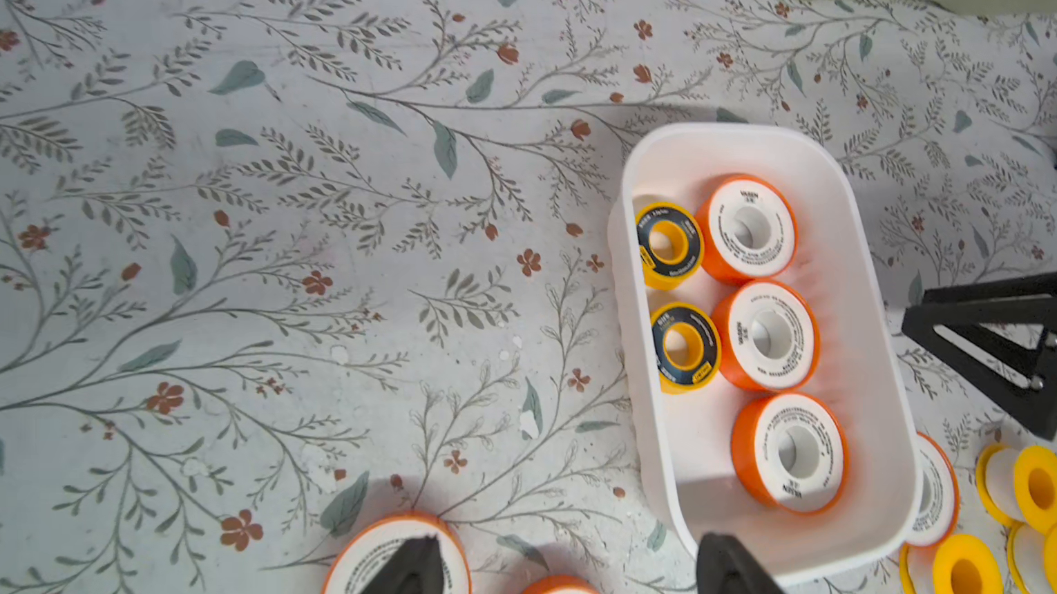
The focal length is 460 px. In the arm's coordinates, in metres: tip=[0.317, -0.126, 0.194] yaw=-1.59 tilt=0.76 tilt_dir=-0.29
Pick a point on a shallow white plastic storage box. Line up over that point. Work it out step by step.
Shallow white plastic storage box: pixel (685, 157)
Where the gripper would land: (502, 477)
Error right in the picture: about 0.107 m
Error up in the picture: about 0.188 m
Picture right, in the arm's axes = (cos(yaw), sin(yaw)) = (cos(-1.59), sin(-1.59)) = (-0.019, -1.000)
Picture up, in the arm's axes = (-sin(yaw), cos(yaw)) = (1.000, -0.019)
Move = error right * picture right + error up * picture up = 0.107 * (-0.019, -1.000) + 0.188 * (1.000, -0.019) = (0.186, -0.111) m
New position = tip + move = (0.317, -0.126) + (0.186, -0.111) = (0.503, -0.237) m
Distance to move = sqrt(0.186^2 + (-0.111)^2) = 0.217 m
Lined up to begin with (within 0.02 m)? 0.217 >= 0.02, so no
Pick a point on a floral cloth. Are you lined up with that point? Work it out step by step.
Floral cloth: pixel (303, 110)
Where the gripper would land: (502, 477)
Error right in the picture: about -0.131 m
Error up in the picture: about 0.207 m
Picture right, in the arm's axes = (cos(yaw), sin(yaw)) = (cos(-1.59), sin(-1.59)) = (-0.019, -1.000)
Picture up, in the arm's axes = (-sin(yaw), cos(yaw)) = (1.000, -0.019)
Move = error right * picture right + error up * picture up = -0.131 * (-0.019, -1.000) + 0.207 * (1.000, -0.019) = (0.209, 0.127) m
New position = tip + move = (0.317, -0.126) + (0.209, 0.127) = (0.526, 0.001) m
Distance to move = sqrt(0.209^2 + 0.127^2) = 0.245 m
Lined up (within 0.02 m)? 0.245 >= 0.02, so no
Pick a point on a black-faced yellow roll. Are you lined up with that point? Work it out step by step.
Black-faced yellow roll: pixel (667, 226)
Where the gripper would land: (502, 477)
Error right in the picture: about 0.104 m
Error up in the picture: about 0.152 m
Picture right, in the arm's axes = (cos(yaw), sin(yaw)) = (cos(-1.59), sin(-1.59)) = (-0.019, -1.000)
Picture up, in the arm's axes = (-sin(yaw), cos(yaw)) = (1.000, -0.019)
Move = error right * picture right + error up * picture up = 0.104 * (-0.019, -1.000) + 0.152 * (1.000, -0.019) = (0.150, -0.107) m
New position = tip + move = (0.317, -0.126) + (0.150, -0.107) = (0.467, -0.233) m
Distance to move = sqrt(0.150^2 + (-0.107)^2) = 0.184 m
Lined up (within 0.02 m)? 0.184 >= 0.02, so no
